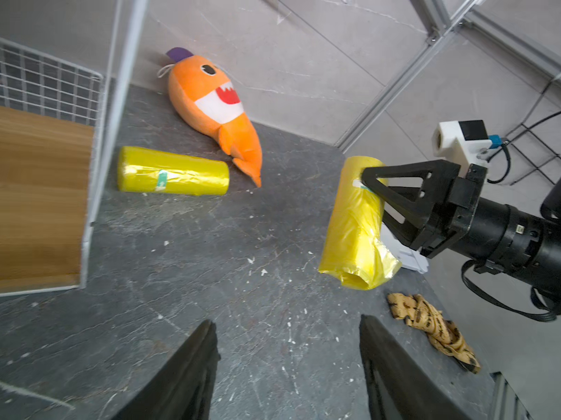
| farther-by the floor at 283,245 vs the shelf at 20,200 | 17.4 cm |
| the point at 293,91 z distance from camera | 59.8 cm |
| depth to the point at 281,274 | 35.5 cm |
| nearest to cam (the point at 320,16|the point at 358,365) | the point at 358,365 |
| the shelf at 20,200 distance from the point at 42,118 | 10.7 cm |
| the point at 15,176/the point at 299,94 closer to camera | the point at 15,176 |
